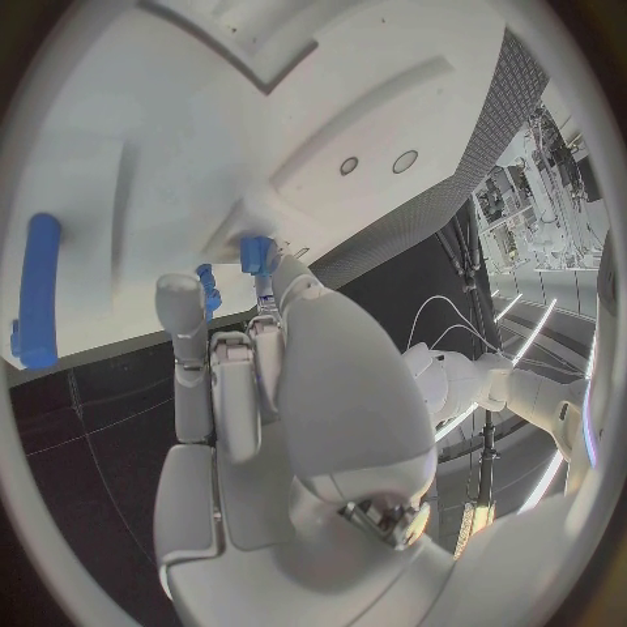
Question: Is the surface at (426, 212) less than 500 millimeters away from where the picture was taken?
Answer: Yes.

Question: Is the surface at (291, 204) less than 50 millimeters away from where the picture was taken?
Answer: No.

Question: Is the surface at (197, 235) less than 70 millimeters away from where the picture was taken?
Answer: No.

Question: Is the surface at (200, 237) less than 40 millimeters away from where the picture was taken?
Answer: No.

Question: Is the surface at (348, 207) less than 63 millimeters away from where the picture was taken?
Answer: No.

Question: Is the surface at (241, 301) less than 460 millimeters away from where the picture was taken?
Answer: Yes.

